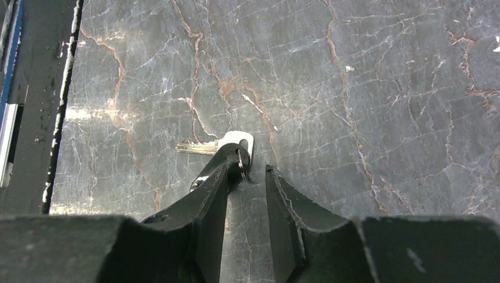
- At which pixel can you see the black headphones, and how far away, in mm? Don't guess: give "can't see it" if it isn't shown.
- can't see it
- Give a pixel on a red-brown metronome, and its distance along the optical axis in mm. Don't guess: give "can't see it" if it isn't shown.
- can't see it
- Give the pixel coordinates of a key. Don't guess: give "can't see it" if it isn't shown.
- 215,145
